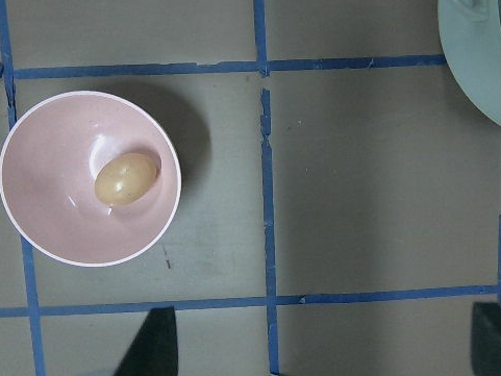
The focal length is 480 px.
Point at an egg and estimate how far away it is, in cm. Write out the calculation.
Location: (126, 178)
Opposite edges: (98, 197), (157, 158)
Span in the image = sqrt((157 - 98)^2 + (197 - 158)^2) = 71 px
True span ≈ 6.3 cm
Depth = focal length * true span / span in the image = 480 * 6.3 / 71 = 42.6 cm
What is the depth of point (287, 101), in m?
0.466
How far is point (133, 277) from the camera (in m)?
0.486
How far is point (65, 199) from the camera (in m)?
0.456
